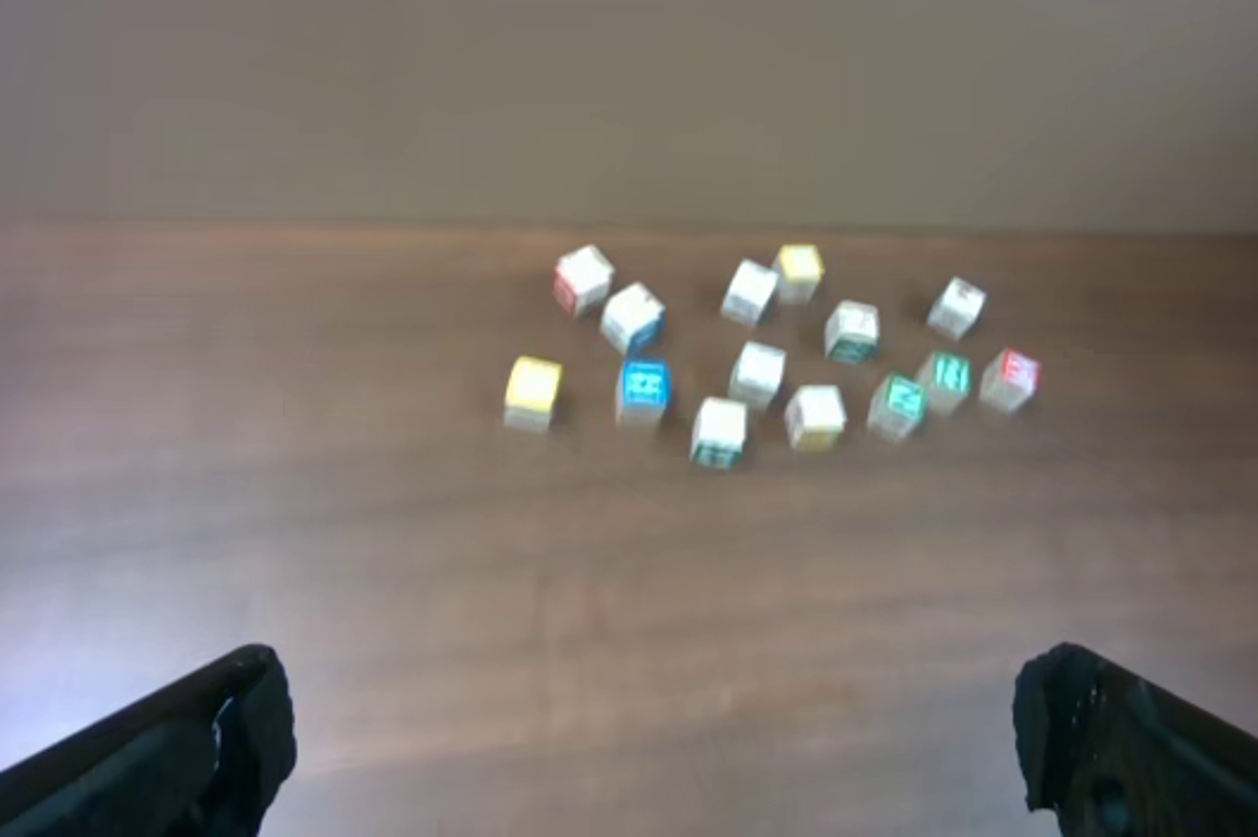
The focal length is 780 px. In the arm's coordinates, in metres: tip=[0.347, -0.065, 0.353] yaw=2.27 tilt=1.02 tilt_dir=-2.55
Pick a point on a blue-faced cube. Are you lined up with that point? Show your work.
Blue-faced cube: at (643, 398)
Where the gripper would land, going straight down: (536, 835)
Gap right in the image ≈ 0.046 m
Gap up in the image ≈ 0.259 m
Image right, in the arm's axes = (cos(yaw), sin(yaw)) = (cos(2.27), sin(2.27)) = (-0.644, 0.765)
Image up, in the arm's axes = (-sin(yaw), cos(yaw)) = (-0.765, -0.644)
Move = gap right · image right + gap up · image up = 0.046 · (-0.644, 0.765) + 0.259 · (-0.765, -0.644) = (-0.228, -0.132) m
Goal = tip + move = (0.347, -0.065) + (-0.228, -0.132) = (0.119, -0.197) m
Distance to move = √((-0.228)² + (-0.132)²) = 0.263 m
Lined up (within 0.02 m)? 0.263 ≥ 0.02, so no
